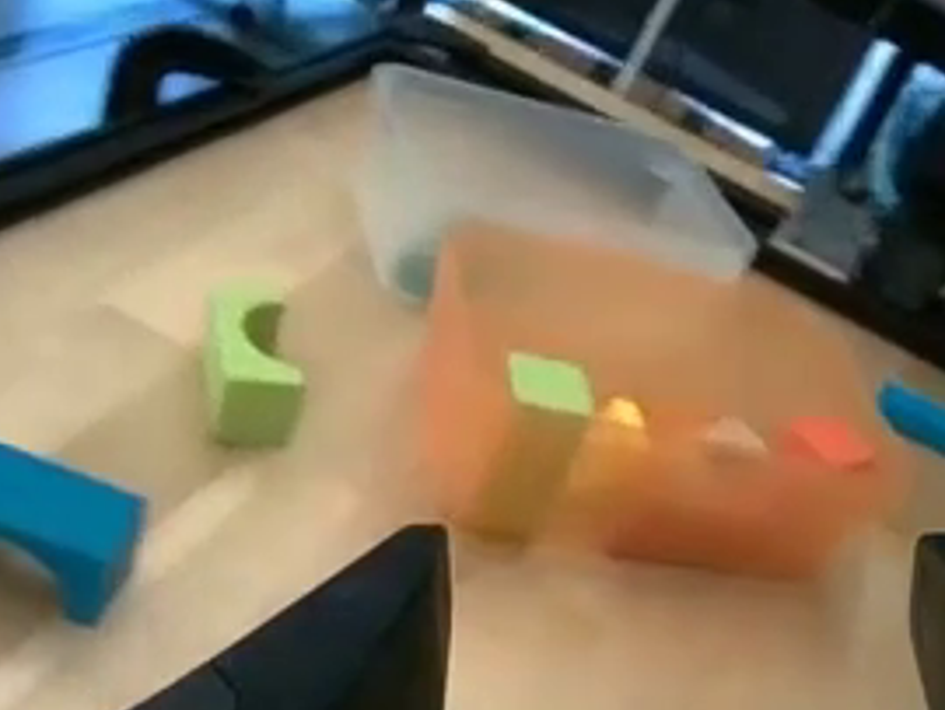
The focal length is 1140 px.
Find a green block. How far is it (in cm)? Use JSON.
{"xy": [250, 365], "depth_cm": 41.0}
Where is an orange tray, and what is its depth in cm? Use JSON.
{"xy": [624, 428], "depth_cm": 40.7}
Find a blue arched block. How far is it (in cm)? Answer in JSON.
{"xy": [22, 515], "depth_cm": 32.0}
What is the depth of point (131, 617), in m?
0.34
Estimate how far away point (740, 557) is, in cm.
45.8
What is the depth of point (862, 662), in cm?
45.1
